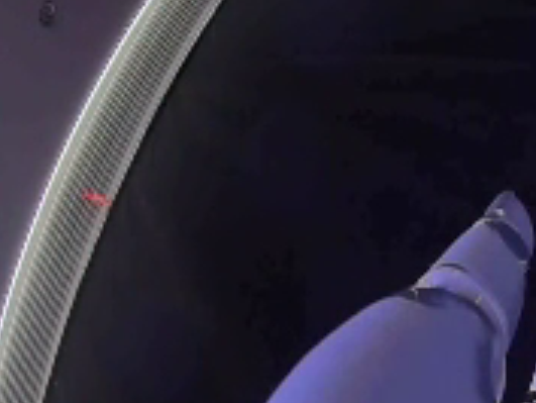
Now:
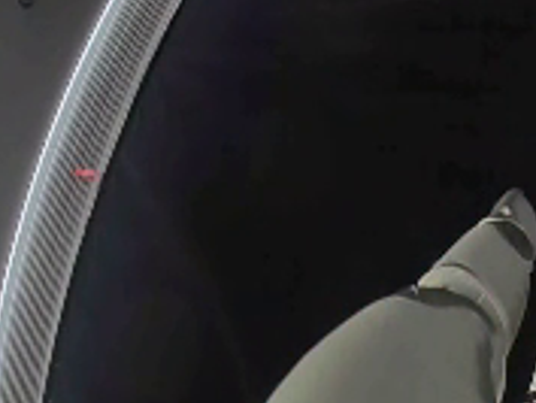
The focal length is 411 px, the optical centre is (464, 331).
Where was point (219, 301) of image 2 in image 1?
[221, 343]
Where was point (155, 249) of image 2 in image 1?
[161, 282]
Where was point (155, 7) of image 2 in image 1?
[173, 37]
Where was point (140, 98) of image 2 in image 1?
[154, 126]
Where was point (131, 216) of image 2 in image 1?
[138, 245]
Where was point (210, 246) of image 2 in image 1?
[215, 287]
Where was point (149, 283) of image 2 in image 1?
[153, 315]
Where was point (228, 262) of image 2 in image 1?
[232, 305]
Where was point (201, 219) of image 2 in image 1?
[207, 258]
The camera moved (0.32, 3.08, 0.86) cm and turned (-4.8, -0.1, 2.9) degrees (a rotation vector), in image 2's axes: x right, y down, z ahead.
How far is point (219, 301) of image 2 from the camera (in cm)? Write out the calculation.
Same point in image 1: (221, 343)
Lens distortion: too large to triangulate
Estimated depth: about 76.1 cm
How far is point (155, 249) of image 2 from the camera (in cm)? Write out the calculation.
Same point in image 1: (161, 282)
Lens distortion: too large to triangulate
Estimated depth: about 84.2 cm
